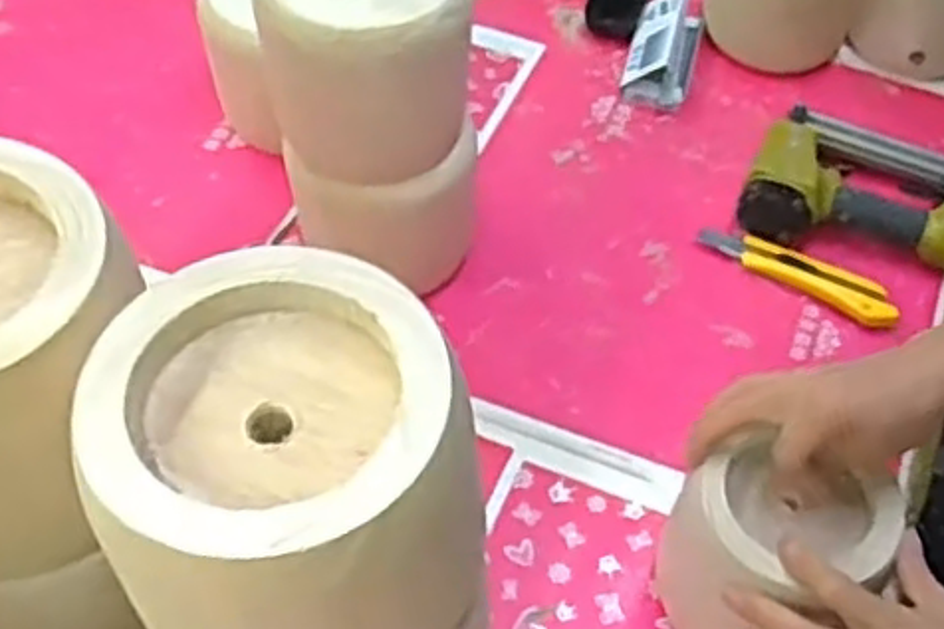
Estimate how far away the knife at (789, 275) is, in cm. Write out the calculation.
Edges: (702, 230), (896, 326)
Physical span across the line of sight ≈ 17.7 cm
Apparent span = √((896 − 702)² + (326 − 230)²) = 216 px
Focal length ≈ 1140 px
Depth = focal length × physical span / apparent span = 1140 × 17.7 / 216 = 93.4 cm
